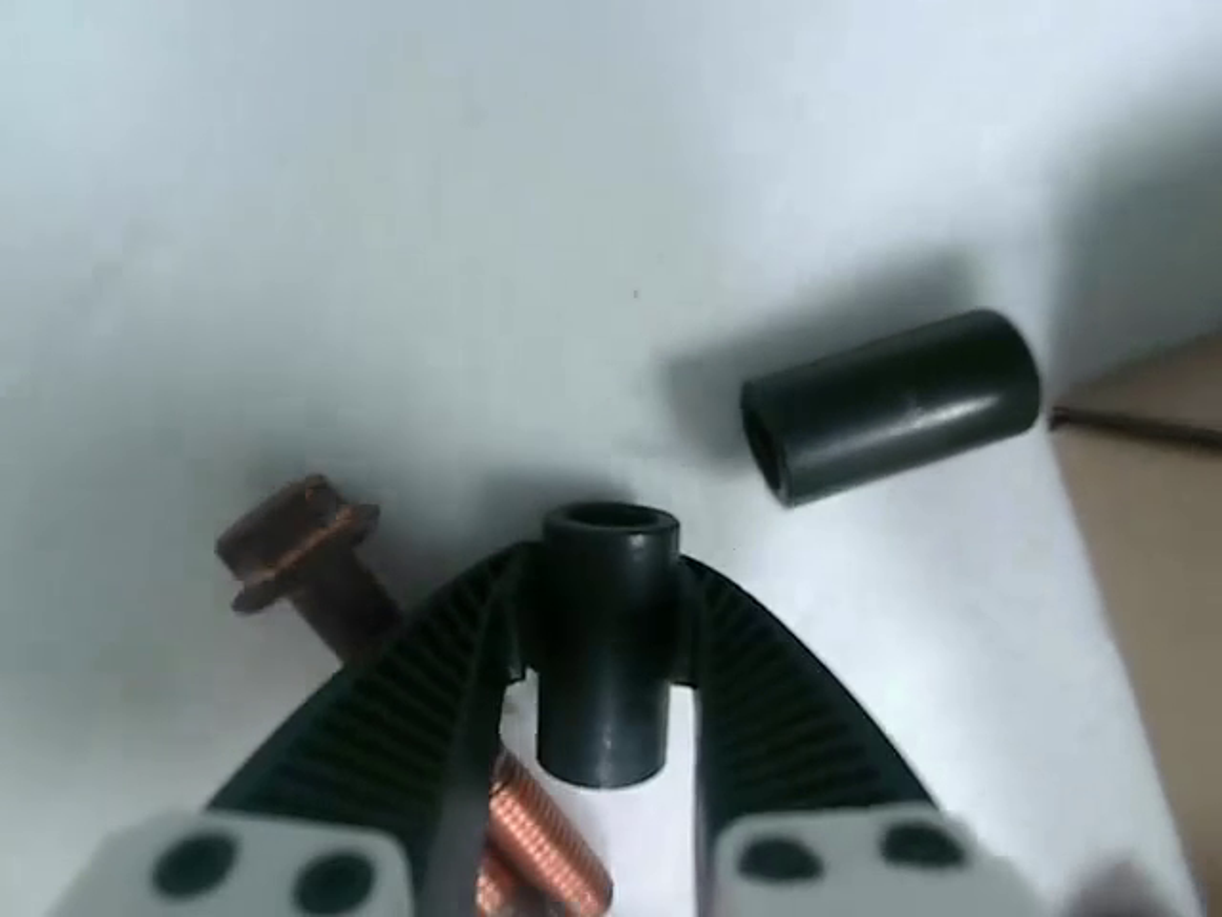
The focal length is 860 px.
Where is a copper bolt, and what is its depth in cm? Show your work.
Position in the image: (531, 831)
Opposite edges: (514, 865), (568, 820)
Span in the image = sqrt((568 - 514)^2 + (865 - 820)^2) = 70 px
Physical span: about 1.2 cm
Depth = focal length * physical span / span in the image = 860 * 1.2 / 70 = 14.7 cm
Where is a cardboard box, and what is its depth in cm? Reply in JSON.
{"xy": [1138, 434], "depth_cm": 13.3}
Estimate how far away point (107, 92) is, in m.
0.12
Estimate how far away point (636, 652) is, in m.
0.13
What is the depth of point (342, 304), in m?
0.13
